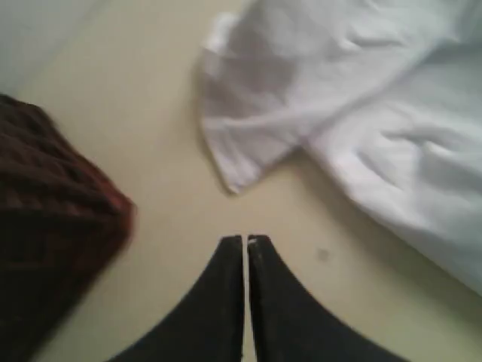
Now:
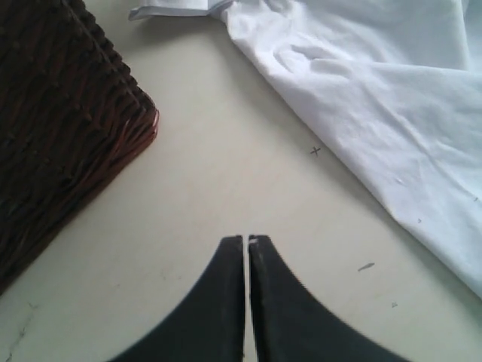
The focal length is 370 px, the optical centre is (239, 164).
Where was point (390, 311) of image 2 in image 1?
out of view
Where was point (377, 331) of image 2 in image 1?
out of view
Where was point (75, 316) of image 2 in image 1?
out of view
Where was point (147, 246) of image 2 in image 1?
out of view
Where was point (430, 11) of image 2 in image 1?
[474, 19]
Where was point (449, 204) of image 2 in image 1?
out of view
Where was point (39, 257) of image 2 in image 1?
out of view
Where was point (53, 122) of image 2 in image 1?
out of view
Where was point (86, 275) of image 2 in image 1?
out of view
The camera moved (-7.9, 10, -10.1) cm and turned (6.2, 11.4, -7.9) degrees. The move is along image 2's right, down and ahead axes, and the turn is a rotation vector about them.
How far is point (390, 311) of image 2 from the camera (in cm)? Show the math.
Same point in image 1: out of view, so can't triangulate
Depth by eye ≈ 27.5 cm
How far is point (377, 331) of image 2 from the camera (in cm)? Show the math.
Same point in image 1: out of view, so can't triangulate
Depth by eye ≈ 27.2 cm
